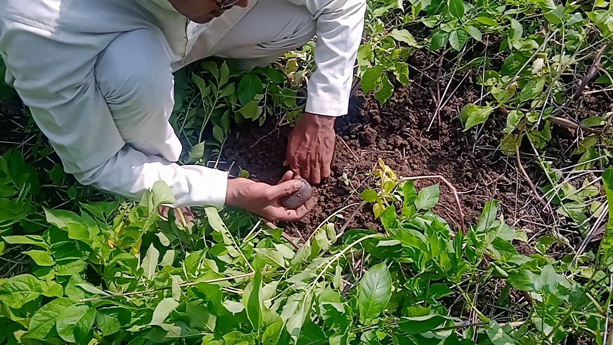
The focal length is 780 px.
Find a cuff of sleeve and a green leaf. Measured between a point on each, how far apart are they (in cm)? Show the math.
Cuff of sleeve: pixel (208, 186), depth ~ 149.2 cm
Green leaf: pixel (374, 291), depth ~ 122.7 cm
Difference in the image plane ~ 33.5 cm
Depth difference = 149.2 - 122.7 = 26.5 cm
Total distance = sqrt(difference in the image plane**2 + depth difference**2) = sqrt(33.5**2 + 26.5**2) = 42.7 cm
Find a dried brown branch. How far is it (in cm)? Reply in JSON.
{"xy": [448, 185], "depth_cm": 164.5}
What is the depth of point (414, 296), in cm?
139.0
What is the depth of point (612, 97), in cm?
174.6
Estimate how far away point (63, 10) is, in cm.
121.2
